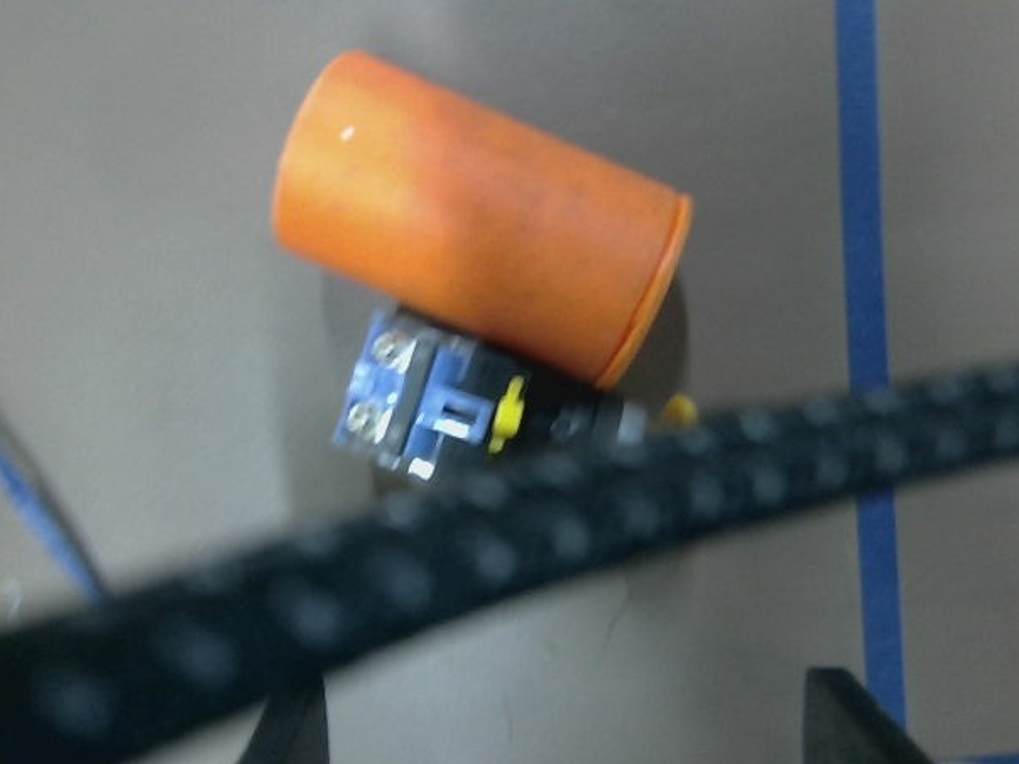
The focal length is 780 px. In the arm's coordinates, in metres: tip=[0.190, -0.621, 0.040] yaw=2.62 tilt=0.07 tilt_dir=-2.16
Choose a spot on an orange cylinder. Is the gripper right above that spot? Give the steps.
Orange cylinder: at (506, 232)
Spot straight below the gripper: (545, 618)
Gap right in the image ≈ -0.008 m
Gap up in the image ≈ 0.092 m
Image right, in the arm's axes = (cos(yaw), sin(yaw)) = (cos(2.62), sin(2.62)) = (-0.867, 0.498)
Image up, in the arm's axes = (-sin(yaw), cos(yaw)) = (-0.498, -0.867)
Move = gap right × image right + gap up × image up = -0.008 × (-0.867, 0.498) + 0.092 × (-0.498, -0.867) = (-0.039, -0.084) m
Target = tip + move = (0.190, -0.621) + (-0.039, -0.084) = (0.151, -0.705) m
Distance to move = √((-0.039)² + (-0.084)²) = 0.093 m
Lined up (within 0.02 m)? 0.093 ≥ 0.02, so no
